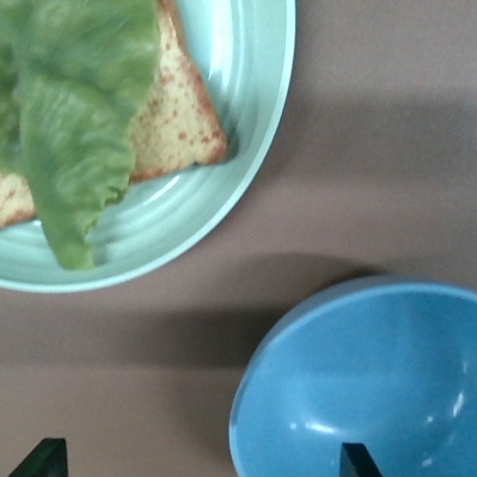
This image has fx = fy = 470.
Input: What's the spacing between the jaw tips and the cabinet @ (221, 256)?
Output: No cabinet in this image
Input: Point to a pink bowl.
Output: Not found
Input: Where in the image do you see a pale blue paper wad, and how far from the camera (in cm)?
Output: Not in frame
Input: Distance the end effector must still advance to draw even with the blue bowl @ (397, 402)?
Output: Around 7.7 centimeters
